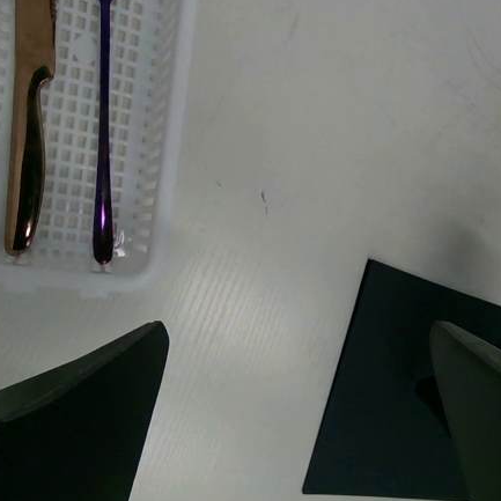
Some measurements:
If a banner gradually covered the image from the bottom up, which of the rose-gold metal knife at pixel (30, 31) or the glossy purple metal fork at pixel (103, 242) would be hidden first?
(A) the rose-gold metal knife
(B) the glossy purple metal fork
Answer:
B
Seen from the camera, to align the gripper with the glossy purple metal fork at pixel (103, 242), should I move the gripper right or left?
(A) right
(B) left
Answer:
B
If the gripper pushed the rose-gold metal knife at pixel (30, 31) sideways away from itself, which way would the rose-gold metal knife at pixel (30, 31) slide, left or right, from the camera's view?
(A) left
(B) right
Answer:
A
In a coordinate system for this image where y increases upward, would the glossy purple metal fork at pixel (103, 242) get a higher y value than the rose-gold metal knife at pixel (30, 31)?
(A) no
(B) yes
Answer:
A
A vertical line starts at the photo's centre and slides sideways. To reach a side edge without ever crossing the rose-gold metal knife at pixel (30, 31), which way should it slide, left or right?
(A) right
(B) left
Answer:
A
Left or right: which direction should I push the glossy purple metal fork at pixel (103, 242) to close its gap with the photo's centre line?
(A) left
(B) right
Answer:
B
